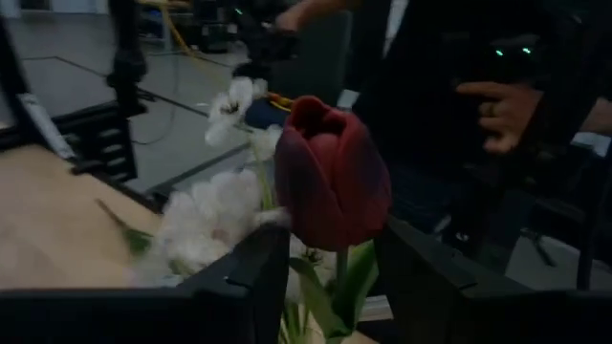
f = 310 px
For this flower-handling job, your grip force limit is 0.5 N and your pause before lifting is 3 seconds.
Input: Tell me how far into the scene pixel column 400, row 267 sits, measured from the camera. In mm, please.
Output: The camera is 86 mm from pixel column 400, row 267.
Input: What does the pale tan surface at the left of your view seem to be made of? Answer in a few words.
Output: Probably wood.
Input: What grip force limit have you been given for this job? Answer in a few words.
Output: 0.5 N
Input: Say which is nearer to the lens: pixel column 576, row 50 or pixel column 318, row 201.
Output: That's pixel column 318, row 201.
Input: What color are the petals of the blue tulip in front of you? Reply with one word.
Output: Red
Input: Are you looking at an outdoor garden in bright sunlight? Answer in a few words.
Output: No, a dim indoor space.
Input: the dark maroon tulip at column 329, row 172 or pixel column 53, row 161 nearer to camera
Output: Closer: the dark maroon tulip at column 329, row 172
